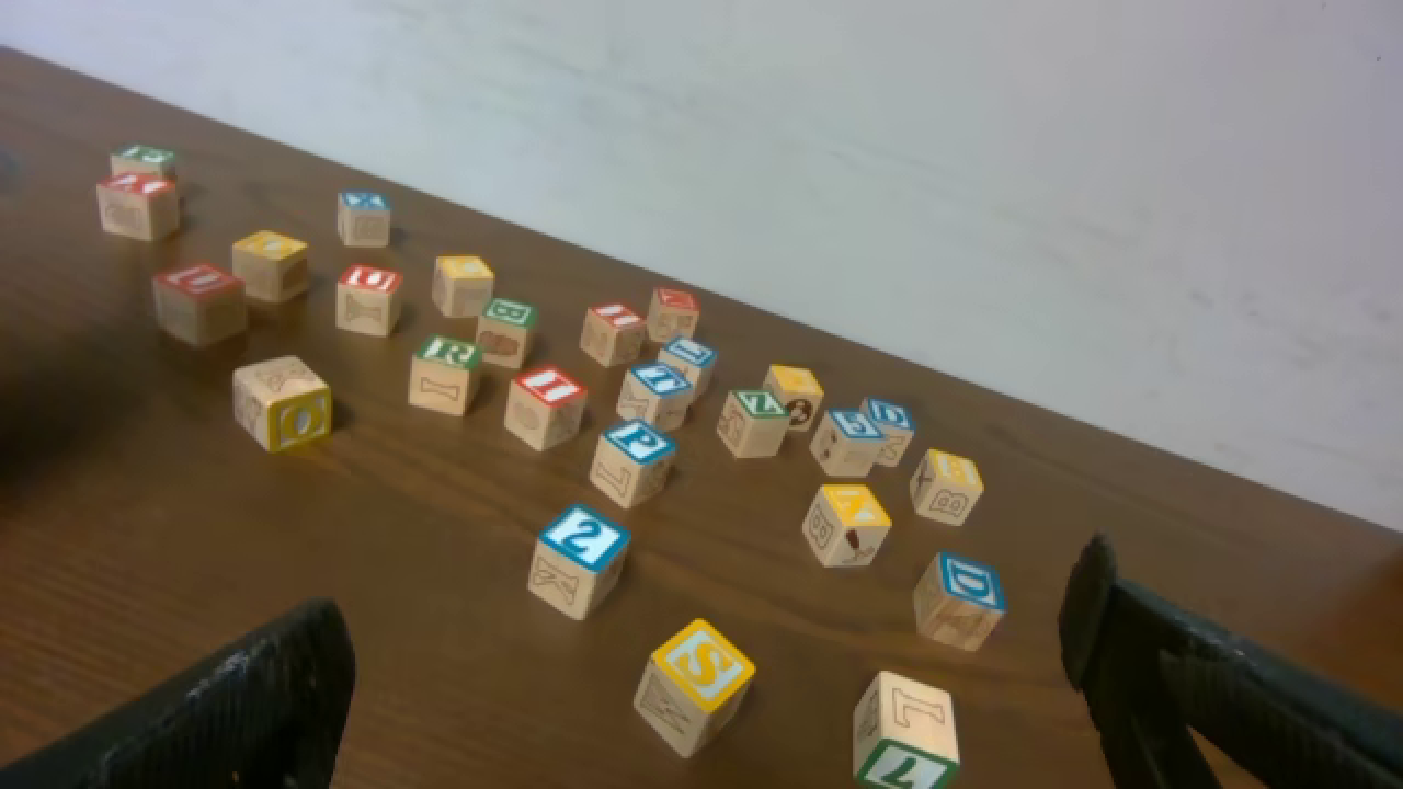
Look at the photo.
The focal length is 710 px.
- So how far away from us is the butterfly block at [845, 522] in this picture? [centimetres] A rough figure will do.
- Somewhere near 35 centimetres.
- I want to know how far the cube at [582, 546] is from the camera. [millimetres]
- It's roughly 288 millimetres from the lens.
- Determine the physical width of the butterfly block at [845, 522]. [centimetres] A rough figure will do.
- About 4 centimetres across.
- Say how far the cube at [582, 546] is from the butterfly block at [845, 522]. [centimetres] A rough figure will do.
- roughly 14 centimetres
